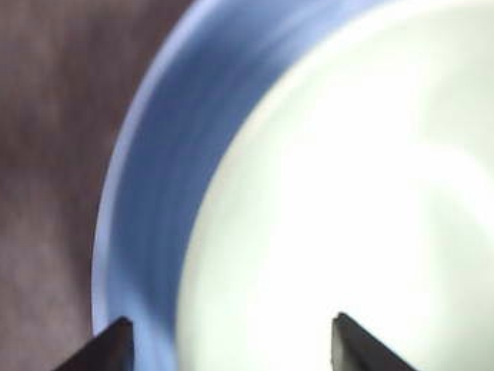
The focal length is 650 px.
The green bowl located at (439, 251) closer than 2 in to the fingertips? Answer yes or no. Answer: No
